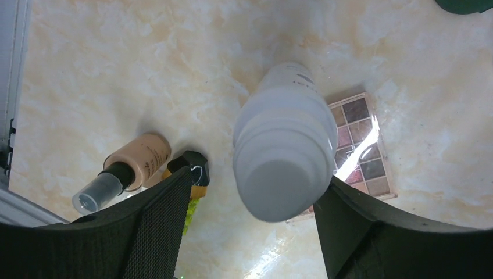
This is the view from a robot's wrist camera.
Is advancing the gripper 20 mm enough to take its fingertips past the tan tube at pixel (x=136, y=160)? (Y/N) N
So in this frame, is the tan tube at pixel (x=136, y=160) off to the right or the left of the gripper? left
If the gripper picked up the tan tube at pixel (x=136, y=160), would it bring it closer to the camera or farther from the camera to place it at the upright white bottle at pixel (x=285, y=146)? closer
Would a person carrying the tan tube at pixel (x=136, y=160) over to the upright white bottle at pixel (x=285, y=146) have to move it toward the right or the left side of the photo? right
